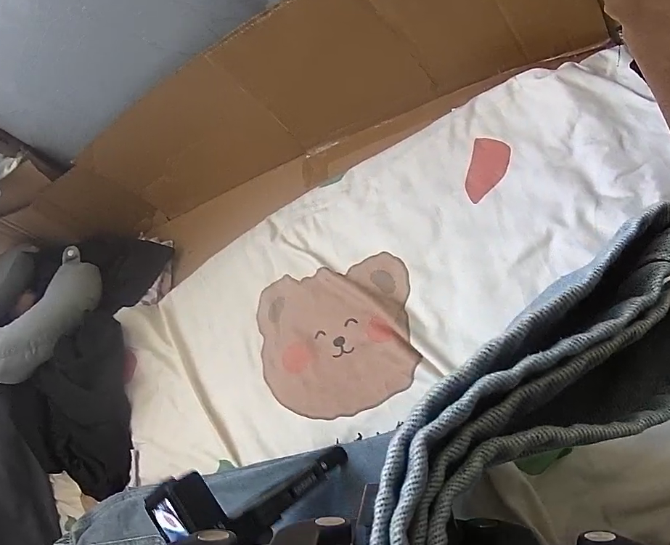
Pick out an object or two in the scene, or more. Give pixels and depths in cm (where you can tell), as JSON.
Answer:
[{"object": "bunched grey-blue ribbed hem", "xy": [559, 372]}, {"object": "dark jacket", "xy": [78, 386], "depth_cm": 68.3}]

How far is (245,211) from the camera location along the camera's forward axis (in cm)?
77.9

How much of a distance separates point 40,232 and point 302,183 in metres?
0.476

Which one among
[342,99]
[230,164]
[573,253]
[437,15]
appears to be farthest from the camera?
[230,164]

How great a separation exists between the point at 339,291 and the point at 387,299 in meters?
0.062

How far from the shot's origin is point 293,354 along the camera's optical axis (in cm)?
59.3

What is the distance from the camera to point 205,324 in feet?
2.279

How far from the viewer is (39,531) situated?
70.5 centimetres

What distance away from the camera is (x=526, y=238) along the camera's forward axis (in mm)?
491

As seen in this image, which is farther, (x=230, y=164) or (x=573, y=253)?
(x=230, y=164)

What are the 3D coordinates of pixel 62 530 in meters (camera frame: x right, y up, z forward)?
(-0.467, -0.390, 0.735)

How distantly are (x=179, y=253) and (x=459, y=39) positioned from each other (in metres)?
0.522

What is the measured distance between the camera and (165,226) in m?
0.897

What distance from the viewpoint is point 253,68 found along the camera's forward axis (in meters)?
0.624

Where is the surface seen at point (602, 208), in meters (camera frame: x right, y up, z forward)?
(0.242, 0.067, 0.456)

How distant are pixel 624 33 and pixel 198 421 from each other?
614mm

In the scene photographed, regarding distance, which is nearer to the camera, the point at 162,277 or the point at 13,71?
the point at 13,71

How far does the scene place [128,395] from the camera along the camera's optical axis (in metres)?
0.701
